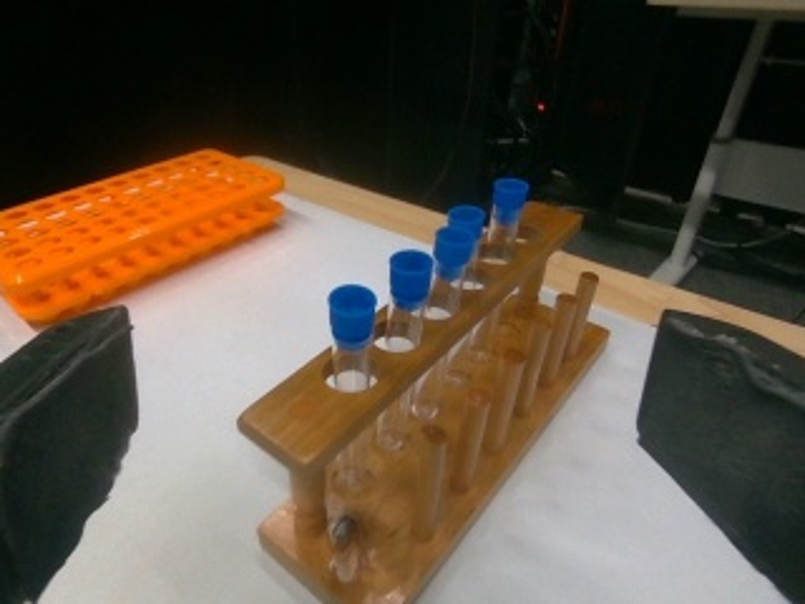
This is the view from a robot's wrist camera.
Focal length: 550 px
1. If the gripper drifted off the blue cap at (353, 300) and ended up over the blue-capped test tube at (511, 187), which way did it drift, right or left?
right
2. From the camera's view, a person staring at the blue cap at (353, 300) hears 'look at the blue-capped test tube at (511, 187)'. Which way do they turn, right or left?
right
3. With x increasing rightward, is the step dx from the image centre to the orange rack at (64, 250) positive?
no
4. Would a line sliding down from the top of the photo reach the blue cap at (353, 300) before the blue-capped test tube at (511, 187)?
no
